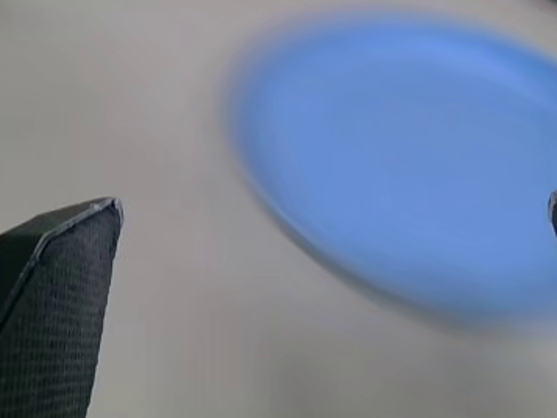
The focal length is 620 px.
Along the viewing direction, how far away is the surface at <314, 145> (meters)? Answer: 0.292 m
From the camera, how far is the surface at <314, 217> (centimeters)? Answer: 25.6 cm
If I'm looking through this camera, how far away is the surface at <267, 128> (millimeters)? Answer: 290 mm
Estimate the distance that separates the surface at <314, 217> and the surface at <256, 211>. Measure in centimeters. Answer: 2.5 cm
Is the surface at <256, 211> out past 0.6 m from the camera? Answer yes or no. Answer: no
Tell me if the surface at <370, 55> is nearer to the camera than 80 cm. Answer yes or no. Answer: yes
